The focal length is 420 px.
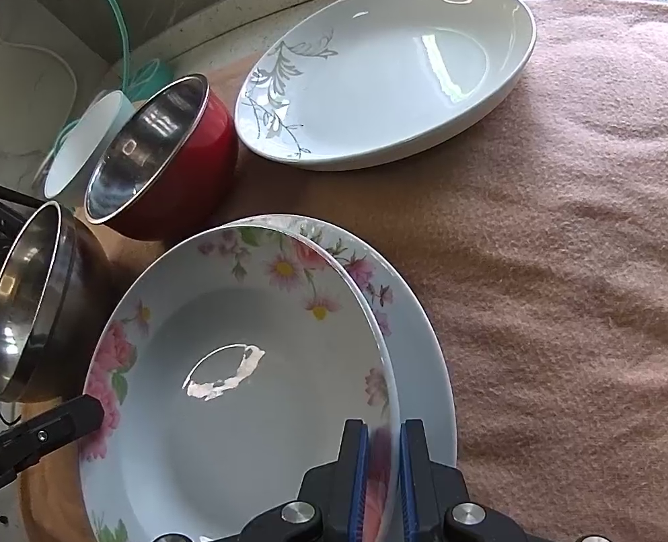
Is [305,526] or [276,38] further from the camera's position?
[276,38]

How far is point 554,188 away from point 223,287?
15.3 cm

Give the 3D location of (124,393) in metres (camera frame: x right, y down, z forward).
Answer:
(-0.112, 0.060, 0.194)

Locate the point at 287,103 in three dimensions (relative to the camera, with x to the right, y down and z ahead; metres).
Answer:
(-0.032, -0.109, 0.256)

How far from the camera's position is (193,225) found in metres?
0.240

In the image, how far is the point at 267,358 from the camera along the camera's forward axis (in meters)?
0.177

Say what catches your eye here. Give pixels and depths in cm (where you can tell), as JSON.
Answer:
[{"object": "white bowl", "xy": [77, 146], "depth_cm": 33.4}, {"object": "large steel bowl", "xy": [23, 300]}, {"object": "pink-flowered deep plate", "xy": [239, 395], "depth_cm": 17.7}, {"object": "red steel bowl", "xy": [157, 160]}]

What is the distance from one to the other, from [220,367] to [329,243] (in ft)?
0.259

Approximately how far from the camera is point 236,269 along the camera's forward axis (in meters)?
0.184

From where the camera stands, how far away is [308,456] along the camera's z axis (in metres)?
0.148

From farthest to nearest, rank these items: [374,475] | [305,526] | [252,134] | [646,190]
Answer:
[252,134]
[646,190]
[374,475]
[305,526]

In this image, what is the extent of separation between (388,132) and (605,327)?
14.2 cm

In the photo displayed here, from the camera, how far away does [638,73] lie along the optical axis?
16.1 centimetres

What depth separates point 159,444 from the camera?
185 millimetres

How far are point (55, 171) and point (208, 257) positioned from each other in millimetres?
261

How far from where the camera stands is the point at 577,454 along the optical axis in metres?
0.113

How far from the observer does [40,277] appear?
271 millimetres

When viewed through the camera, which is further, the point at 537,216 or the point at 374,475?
the point at 537,216
